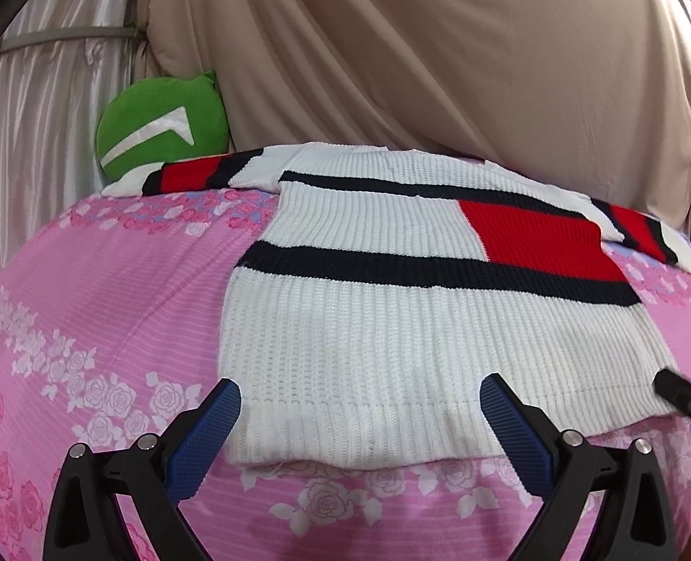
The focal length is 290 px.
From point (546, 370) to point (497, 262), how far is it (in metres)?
0.127

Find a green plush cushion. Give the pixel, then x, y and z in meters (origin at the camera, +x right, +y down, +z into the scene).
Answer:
[163,125], at (-0.407, -0.349, 0.496)

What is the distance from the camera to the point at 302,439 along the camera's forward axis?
126 mm

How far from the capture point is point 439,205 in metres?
0.352

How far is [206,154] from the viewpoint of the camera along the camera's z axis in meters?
0.574

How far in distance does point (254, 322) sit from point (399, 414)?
10.6 centimetres

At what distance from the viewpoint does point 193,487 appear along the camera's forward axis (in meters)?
0.062

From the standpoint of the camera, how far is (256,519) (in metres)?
0.100

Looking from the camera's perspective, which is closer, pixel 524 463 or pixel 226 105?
pixel 524 463

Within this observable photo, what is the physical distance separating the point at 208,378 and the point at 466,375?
0.507ft

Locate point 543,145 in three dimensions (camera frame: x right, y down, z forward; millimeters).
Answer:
(372, -265, 424)

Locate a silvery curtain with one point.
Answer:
[34, 125]

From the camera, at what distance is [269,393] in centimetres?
14.4

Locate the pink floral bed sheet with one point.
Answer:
(96,316)

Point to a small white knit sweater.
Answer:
[383, 335]

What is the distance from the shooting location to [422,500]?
0.109m

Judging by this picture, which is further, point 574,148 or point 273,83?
point 273,83

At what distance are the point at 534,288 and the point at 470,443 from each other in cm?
16.5

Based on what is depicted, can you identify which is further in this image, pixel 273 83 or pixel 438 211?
pixel 273 83

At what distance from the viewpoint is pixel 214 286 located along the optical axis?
0.223 m

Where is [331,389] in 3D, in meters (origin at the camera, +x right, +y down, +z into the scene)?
(-0.008, 0.058, 0.149)
